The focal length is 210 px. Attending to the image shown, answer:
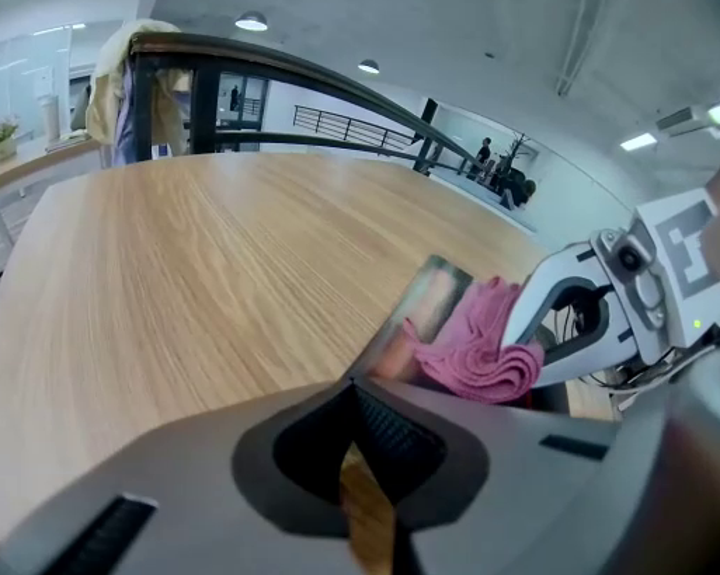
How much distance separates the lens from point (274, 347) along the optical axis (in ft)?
0.389

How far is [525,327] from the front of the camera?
133 millimetres

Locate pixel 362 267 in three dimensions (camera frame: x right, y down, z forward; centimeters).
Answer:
(0.3, -2.0, 20.4)

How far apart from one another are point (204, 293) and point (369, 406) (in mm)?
126

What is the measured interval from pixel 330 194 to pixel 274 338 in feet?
0.908

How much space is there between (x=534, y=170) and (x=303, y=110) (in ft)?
19.653

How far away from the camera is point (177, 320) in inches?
4.10

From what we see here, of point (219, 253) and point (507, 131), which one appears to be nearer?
point (219, 253)

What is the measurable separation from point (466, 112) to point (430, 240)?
565.5 centimetres

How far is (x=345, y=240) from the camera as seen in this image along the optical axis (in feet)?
0.759

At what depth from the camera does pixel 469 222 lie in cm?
48.5

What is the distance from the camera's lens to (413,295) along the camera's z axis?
19.6 centimetres

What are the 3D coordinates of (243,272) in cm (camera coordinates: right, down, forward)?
(-9.0, -1.1, 15.0)

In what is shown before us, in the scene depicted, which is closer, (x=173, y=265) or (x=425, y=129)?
(x=173, y=265)

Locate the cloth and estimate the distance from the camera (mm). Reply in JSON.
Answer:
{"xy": [480, 351], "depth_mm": 134}

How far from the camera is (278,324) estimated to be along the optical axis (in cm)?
13.0

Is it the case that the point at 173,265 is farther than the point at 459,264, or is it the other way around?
the point at 459,264

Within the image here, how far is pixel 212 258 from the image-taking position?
14.8 centimetres
